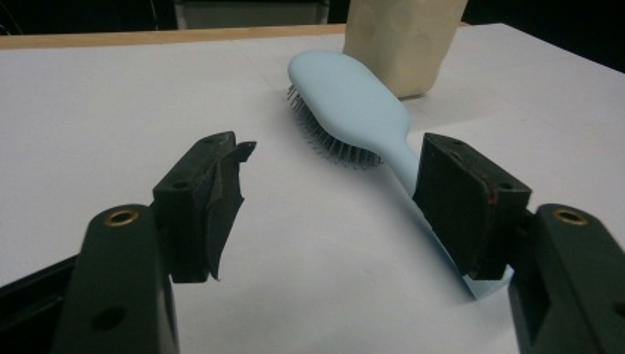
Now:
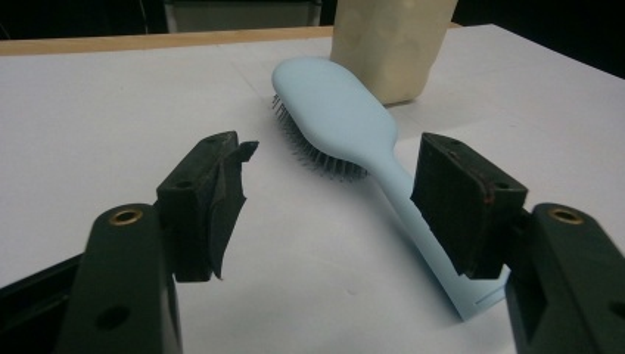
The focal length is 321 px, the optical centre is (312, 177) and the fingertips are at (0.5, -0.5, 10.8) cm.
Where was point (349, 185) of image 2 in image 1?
[363, 172]
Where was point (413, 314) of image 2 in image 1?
[427, 293]
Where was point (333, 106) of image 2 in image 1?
[348, 96]
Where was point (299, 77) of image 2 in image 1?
[315, 69]
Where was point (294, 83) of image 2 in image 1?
[309, 74]
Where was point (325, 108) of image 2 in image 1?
[340, 98]
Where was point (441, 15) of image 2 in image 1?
[453, 9]
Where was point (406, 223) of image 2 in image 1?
[418, 211]
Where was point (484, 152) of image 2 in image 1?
[491, 148]
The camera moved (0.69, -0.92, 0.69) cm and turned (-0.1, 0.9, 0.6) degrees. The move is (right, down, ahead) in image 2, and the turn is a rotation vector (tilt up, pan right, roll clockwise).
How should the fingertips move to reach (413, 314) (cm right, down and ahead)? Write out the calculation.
Same point in image 1: (427, 293)
Lens distortion: small
With the camera's turn undone = (427, 293) rotated by (0.1, -0.9, -0.6) degrees = (422, 291)
Shift in y = 291 - 314 = -23 px
Pixels from centre = 291 - 177 = 114 px
Depth = (focal length * move down - pixels from centre * move ahead) / shift = (321 * (-0.92) - 114 * 0.69) / (-23) = (-295.32 - 78.66) / (-23) = -373.98 / (-23) = 16.3 cm
Right of the camera = (x - centre x) * depth / focal length = (413 - 312) * 16.3 / 321 = 5.1 cm
Down from the camera = (y - centre y) * depth / focal length = (314 - 177) * 16.3 / 321 = 7.0 cm
Offset = (right, down, depth) - fingertips = (5.1, 7.0, 16.3) - (0.5, -0.5, 10.8) = (4.6, 7.5, 5.5) cm
Between the fingers? no
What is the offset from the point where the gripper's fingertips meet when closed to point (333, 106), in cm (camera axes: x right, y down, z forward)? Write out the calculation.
Same point in image 1: (348, 96)
Lens distortion: small
With the camera's turn undone = (348, 96) rotated by (0.1, -0.9, -0.6) degrees = (342, 95)
Shift in y = 95 - 106 = -11 px
Pixels from centre = 95 - 177 = -82 px
Depth = (focal length * move down - pixels from centre * move ahead) / shift = (321 * (-0.92) - (-82) * 0.69) / (-11) = (-295.32 - (-56.58)) / (-11) = -238.74 / (-11) = 21.7 cm
Right of the camera = (x - centre x) * depth / focal length = (333 - 312) * 21.7 / 321 = 1.4 cm
Down from the camera = (y - centre y) * depth / focal length = (106 - 177) * 21.7 / 321 = -4.8 cm
Offset = (right, down, depth) - fingertips = (1.4, -4.8, 21.7) - (0.5, -0.5, 10.8) = (0.9, -4.3, 10.9) cm
Between the fingers? no
